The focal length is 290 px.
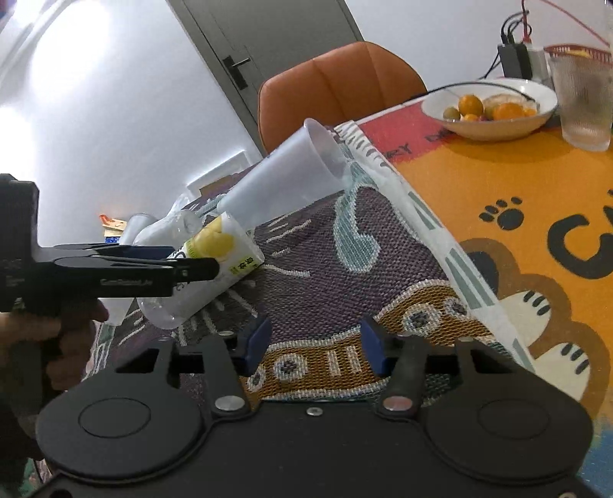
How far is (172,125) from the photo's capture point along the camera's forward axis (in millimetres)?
1474

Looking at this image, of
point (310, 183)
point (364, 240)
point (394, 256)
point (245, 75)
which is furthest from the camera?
point (245, 75)

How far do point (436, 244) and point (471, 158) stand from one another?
6.18 inches

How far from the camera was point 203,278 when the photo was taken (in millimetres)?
199

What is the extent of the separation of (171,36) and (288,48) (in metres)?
0.714

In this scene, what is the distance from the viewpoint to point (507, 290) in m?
0.153

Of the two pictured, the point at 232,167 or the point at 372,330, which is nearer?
the point at 372,330

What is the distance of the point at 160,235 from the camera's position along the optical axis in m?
0.347

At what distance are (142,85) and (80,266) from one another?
1.785m

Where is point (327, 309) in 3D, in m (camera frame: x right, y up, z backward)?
(0.009, -0.039, -0.197)

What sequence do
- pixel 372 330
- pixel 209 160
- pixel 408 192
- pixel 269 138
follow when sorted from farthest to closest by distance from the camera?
pixel 209 160, pixel 269 138, pixel 408 192, pixel 372 330

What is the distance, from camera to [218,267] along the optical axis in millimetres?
213

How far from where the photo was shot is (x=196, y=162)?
164.1cm

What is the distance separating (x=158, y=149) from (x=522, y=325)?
6.327 feet

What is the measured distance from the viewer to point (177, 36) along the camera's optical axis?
115.3 centimetres

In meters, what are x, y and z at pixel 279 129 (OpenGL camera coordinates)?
(-0.091, 0.323, -0.692)

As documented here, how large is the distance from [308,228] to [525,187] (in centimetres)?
21.4

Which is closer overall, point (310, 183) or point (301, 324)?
point (301, 324)

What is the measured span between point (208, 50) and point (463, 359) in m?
1.793

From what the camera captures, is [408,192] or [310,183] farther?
[310,183]

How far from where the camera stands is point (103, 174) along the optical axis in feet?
5.043

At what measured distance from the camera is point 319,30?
127.0 centimetres

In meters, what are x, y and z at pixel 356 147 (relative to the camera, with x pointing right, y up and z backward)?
(0.059, 0.149, -0.379)
